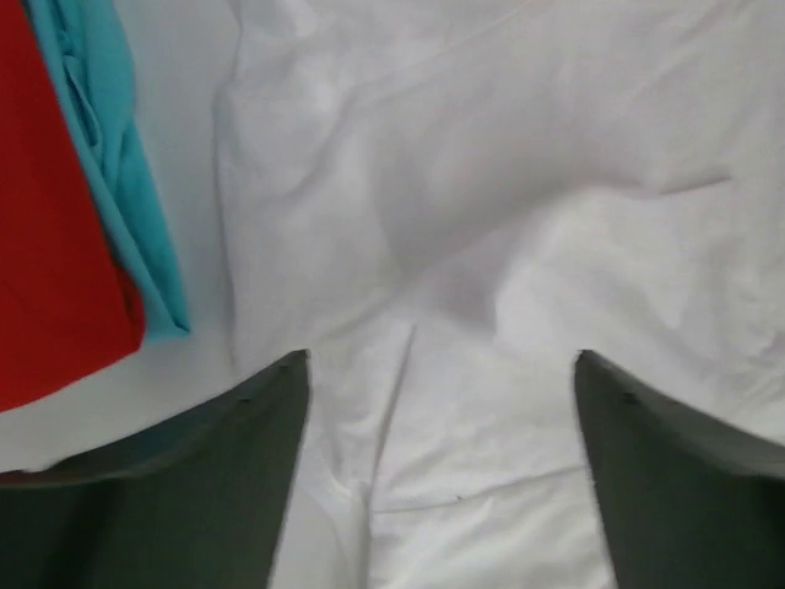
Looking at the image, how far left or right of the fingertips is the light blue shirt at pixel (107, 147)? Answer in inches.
6.3 left
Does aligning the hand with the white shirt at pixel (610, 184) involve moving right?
yes
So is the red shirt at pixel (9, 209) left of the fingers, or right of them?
left
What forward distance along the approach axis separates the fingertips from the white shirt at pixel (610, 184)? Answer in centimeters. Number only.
10.7
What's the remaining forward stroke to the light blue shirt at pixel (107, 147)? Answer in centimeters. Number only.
13.4
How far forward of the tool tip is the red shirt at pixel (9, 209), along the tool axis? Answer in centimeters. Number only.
9.5
